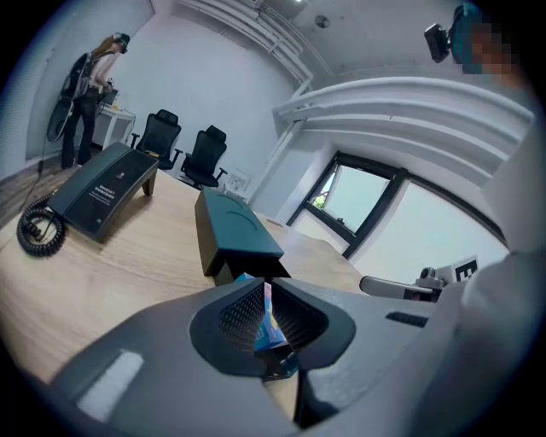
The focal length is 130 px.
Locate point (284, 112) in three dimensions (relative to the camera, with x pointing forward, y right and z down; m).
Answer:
(1.920, 0.217, -1.861)

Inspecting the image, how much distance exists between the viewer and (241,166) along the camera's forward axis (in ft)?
7.44

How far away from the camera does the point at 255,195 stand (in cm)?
250.2

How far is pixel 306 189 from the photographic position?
1.74m

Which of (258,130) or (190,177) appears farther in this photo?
(258,130)

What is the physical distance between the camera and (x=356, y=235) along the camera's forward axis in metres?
1.16

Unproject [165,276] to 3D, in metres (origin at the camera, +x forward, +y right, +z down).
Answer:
(0.143, -0.153, 0.085)

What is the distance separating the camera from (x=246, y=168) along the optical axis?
2330 millimetres

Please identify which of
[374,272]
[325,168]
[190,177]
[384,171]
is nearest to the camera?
[374,272]

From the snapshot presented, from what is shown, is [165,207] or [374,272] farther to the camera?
[374,272]

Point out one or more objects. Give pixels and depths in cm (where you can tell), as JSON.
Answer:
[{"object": "package", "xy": [271, 329]}, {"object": "container", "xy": [235, 226], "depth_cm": 25.3}]

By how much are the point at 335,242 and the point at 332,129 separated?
1523 mm

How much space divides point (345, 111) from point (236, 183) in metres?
1.75

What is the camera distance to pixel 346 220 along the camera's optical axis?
5.242 ft

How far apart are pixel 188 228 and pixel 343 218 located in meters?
1.82

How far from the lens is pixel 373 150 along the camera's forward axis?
107.4 cm

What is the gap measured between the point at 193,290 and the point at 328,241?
5.008ft

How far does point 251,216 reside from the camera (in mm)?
352
